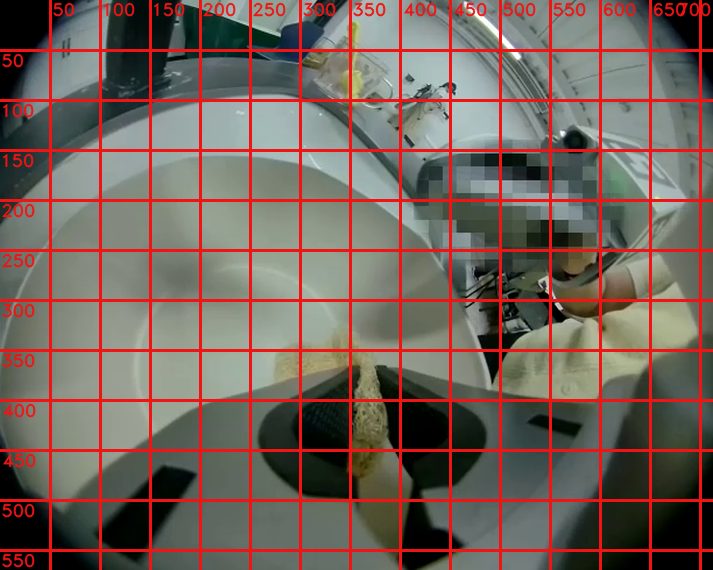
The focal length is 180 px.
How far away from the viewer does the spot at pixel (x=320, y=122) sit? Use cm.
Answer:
19.5 centimeters
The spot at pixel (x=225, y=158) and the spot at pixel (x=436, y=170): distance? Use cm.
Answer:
17.5 centimeters
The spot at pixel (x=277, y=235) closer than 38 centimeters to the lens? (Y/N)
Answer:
Y
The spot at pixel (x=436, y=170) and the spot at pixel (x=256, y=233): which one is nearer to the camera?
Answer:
the spot at pixel (x=436, y=170)
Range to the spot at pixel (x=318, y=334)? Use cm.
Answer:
16.1 centimeters
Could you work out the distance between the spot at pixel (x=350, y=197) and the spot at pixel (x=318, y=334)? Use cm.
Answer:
13.2 centimeters
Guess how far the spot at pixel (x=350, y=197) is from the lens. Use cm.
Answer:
15.3 centimeters
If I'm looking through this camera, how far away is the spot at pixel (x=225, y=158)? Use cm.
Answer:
11.8 centimeters
